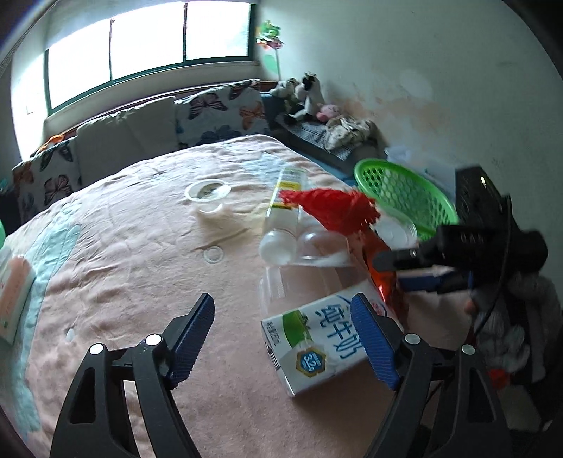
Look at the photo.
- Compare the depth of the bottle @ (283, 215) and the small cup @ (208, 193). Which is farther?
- the small cup
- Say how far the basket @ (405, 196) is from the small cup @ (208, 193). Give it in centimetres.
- ~50.4 centimetres
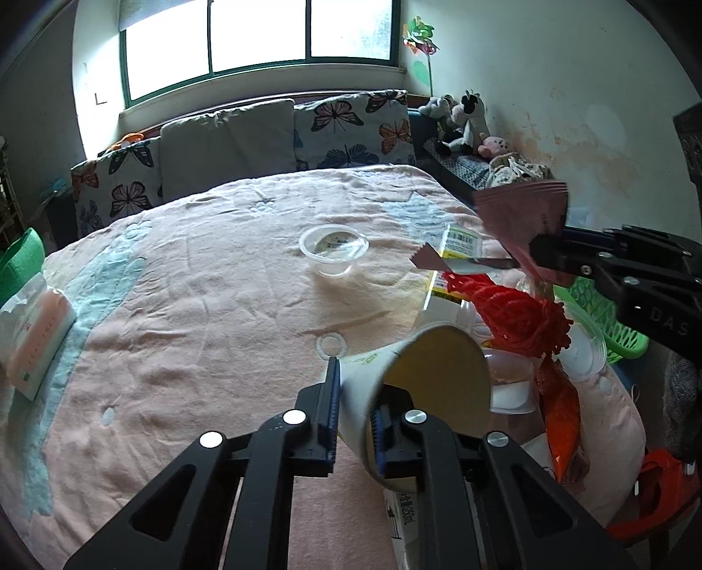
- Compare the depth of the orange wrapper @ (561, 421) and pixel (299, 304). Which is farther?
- pixel (299, 304)
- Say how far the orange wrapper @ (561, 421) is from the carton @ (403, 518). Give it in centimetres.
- ~11.3 centimetres
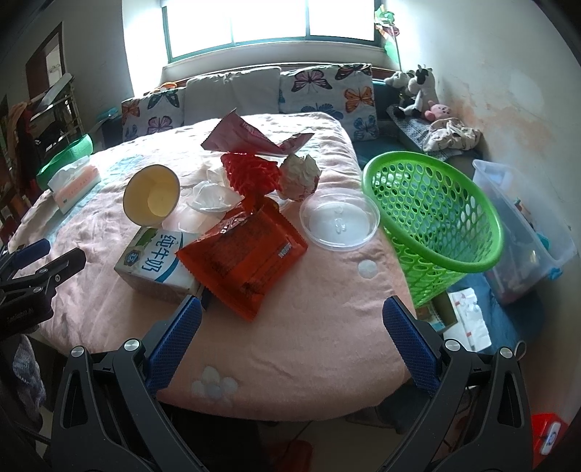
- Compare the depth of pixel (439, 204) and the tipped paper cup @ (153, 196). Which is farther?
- pixel (439, 204)
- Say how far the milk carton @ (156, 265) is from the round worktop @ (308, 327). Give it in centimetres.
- ~15.0 centimetres
